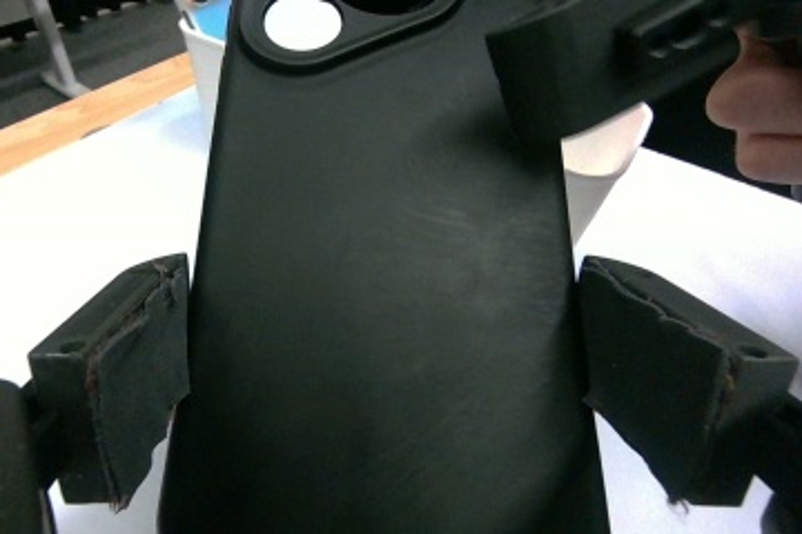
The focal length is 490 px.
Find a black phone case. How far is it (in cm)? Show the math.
Location: (384, 414)
Edges: (197, 266), (571, 266)
Apparent span = 571 - 197 = 374 px
Actual span ~ 6.9 cm
Distance from the camera = focal length * actual span / apparent span = 490 * 6.9 / 374 = 9.0 cm
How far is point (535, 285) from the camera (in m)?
0.089
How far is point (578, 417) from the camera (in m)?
0.082
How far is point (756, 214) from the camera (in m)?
0.351
